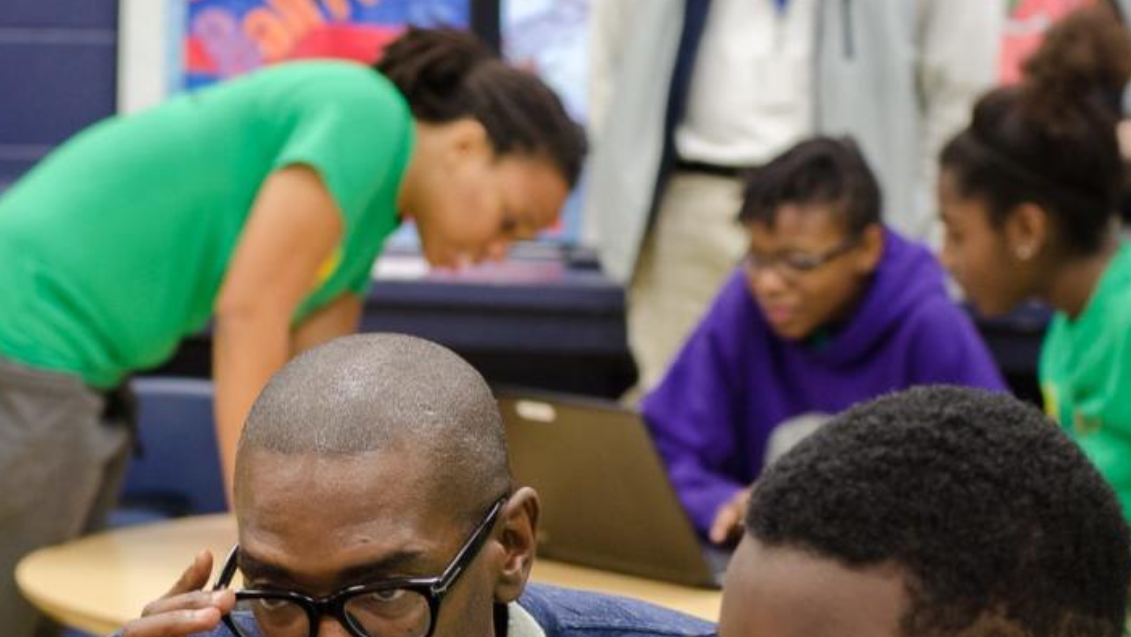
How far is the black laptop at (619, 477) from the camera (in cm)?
269.9
